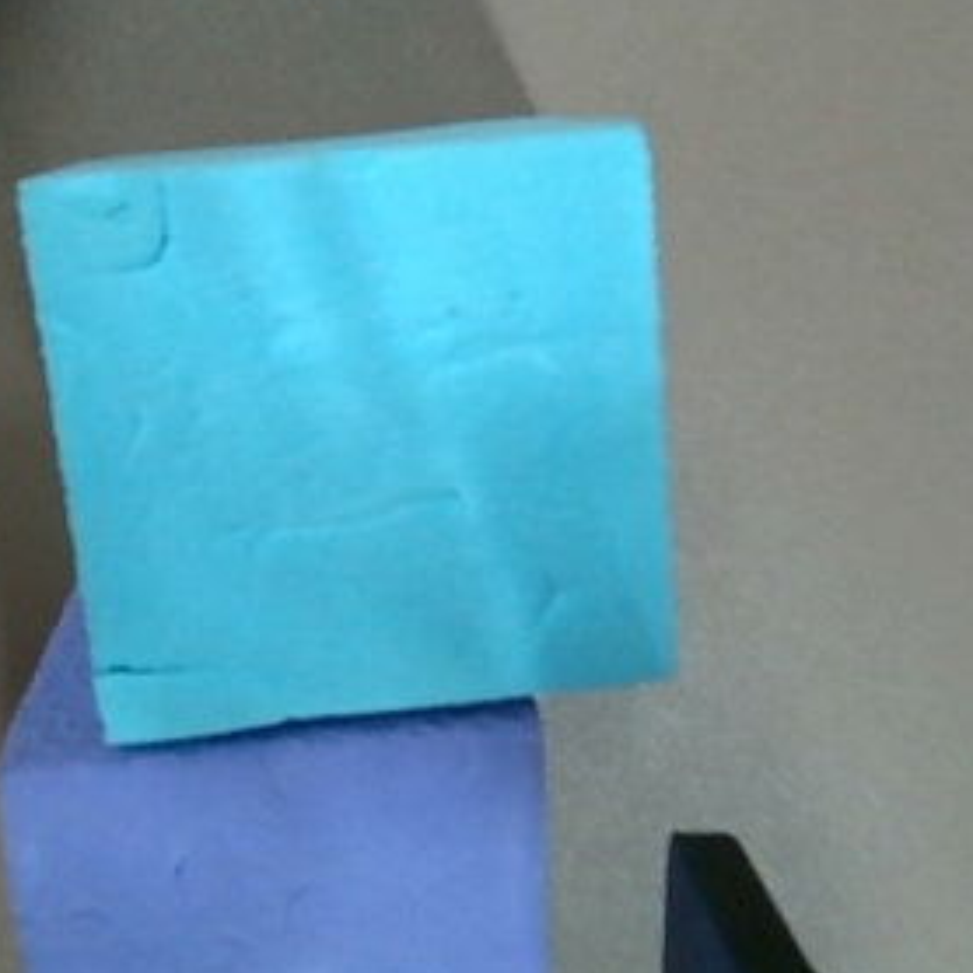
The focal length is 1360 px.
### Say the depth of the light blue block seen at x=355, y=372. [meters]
0.133 m

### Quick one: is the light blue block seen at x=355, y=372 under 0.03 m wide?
No

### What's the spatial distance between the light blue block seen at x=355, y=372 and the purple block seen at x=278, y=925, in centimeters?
6.3 cm

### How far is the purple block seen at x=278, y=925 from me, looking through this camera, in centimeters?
14.8 cm

